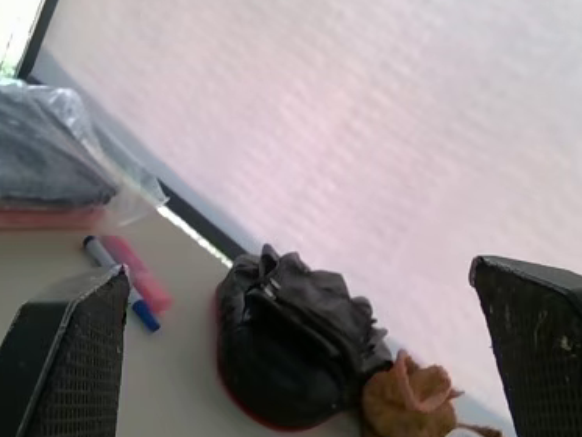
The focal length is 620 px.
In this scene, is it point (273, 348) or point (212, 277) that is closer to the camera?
point (273, 348)

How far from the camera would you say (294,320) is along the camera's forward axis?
0.536 meters

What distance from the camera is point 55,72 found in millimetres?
1070

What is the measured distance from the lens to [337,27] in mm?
841

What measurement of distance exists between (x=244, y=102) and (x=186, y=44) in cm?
13.3

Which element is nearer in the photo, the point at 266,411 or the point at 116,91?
the point at 266,411

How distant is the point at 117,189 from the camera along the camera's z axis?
623 mm

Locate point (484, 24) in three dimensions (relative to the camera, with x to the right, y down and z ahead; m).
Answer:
(0.228, -0.230, 0.769)

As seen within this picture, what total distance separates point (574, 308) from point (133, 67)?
0.997 meters

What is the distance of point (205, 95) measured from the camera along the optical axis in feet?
3.092

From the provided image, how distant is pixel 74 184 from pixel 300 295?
241 millimetres

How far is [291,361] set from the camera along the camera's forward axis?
53.2 centimetres

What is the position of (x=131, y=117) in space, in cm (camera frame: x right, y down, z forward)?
(-26.5, -16.7, 101.2)

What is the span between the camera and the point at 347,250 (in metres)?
0.881

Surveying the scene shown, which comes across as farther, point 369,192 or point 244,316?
point 369,192

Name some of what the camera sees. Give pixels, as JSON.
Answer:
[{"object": "blue-and-pink marker", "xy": [133, 284]}]

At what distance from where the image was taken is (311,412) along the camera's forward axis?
0.521 meters

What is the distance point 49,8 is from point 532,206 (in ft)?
2.728
